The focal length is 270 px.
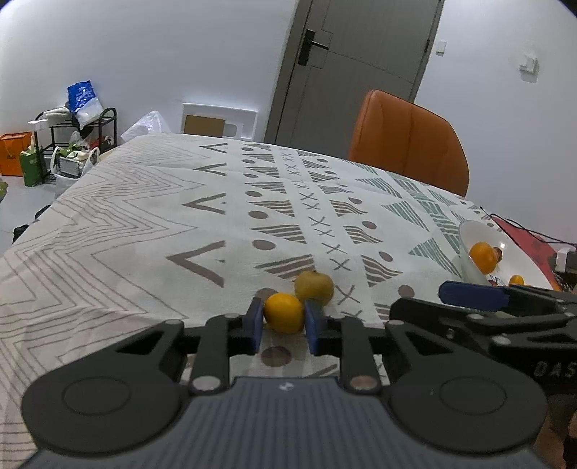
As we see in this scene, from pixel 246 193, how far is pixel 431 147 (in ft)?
2.360

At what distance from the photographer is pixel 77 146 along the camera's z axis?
1.173 m

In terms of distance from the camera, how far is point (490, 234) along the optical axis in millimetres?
318

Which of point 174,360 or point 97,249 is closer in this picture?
point 174,360

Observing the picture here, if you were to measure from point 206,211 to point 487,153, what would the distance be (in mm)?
1272

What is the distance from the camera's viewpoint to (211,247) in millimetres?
206

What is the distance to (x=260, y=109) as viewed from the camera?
1490 millimetres

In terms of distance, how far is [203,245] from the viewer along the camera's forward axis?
0.205 meters

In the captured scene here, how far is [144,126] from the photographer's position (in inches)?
49.52

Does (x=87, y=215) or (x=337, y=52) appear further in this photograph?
(x=337, y=52)

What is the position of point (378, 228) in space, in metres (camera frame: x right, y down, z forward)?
(0.106, -0.015, 0.295)

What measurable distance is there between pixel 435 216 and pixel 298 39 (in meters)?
1.421

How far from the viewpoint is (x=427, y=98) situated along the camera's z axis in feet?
4.421

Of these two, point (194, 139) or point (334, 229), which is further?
point (194, 139)

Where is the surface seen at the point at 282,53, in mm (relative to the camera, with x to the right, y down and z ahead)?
(-22, -1083, 1283)

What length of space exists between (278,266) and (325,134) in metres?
1.597

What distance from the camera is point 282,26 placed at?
3.851 ft
